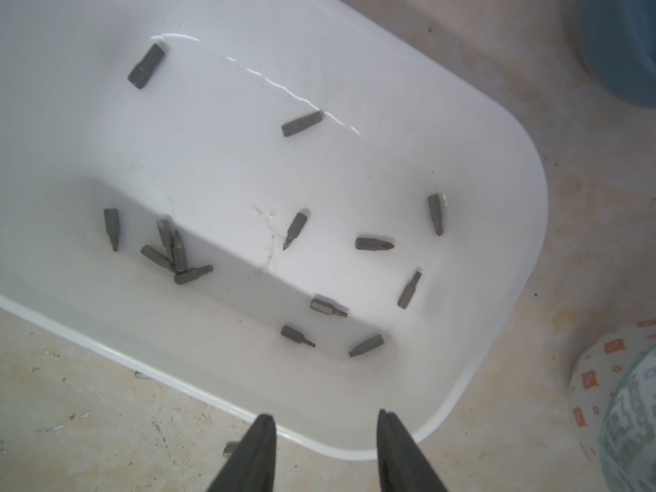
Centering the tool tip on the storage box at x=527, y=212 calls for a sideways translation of 0.09 m right.
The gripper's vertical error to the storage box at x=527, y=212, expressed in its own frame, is 0.05 m up.
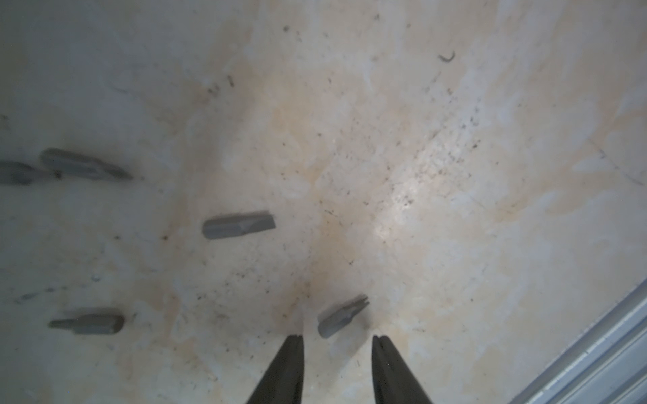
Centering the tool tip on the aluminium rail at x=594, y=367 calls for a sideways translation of 0.14 m right.
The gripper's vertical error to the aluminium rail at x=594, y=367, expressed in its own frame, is 0.03 m down.
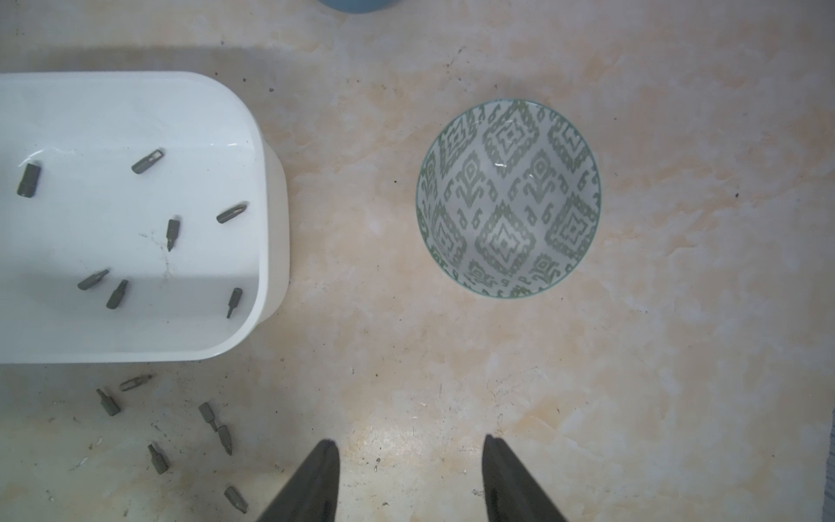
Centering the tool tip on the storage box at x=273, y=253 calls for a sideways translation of 0.09 m left.
